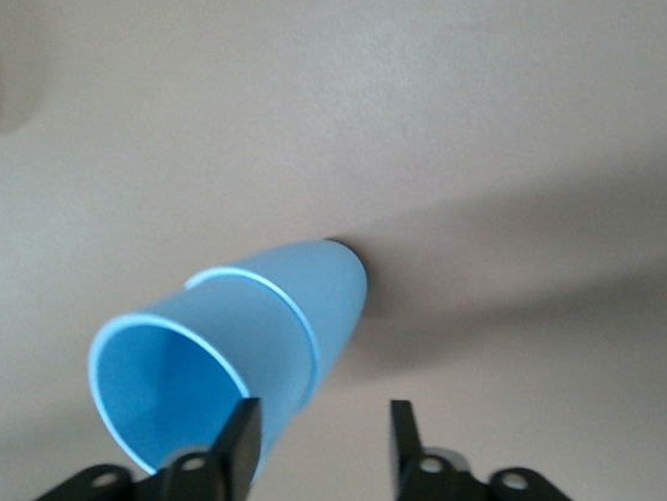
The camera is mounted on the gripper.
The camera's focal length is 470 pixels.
How far away does the spot at (308, 309) sit from the point where this was shot?
a: 117 mm b: 215 mm
-> b
Depth ordering question: the slate-blue cup at (325, 292) in front of the spot at (461, 206) relative to the camera?
a: Yes b: No
-> a
distance from camera to the mid-blue cup at (192, 377)?
a: 229 mm b: 145 mm
-> a
Estimate the distance between the camera and the spot at (35, 252).
a: 219 mm b: 402 mm c: 738 mm
-> b
Report the depth value at the spot at (290, 101).
a: 299 mm b: 620 mm c: 430 mm d: 892 mm
-> a
Please tell me the depth of the spot at (632, 79) as seen from the camera.
a: 155 mm b: 357 mm c: 235 mm
-> c
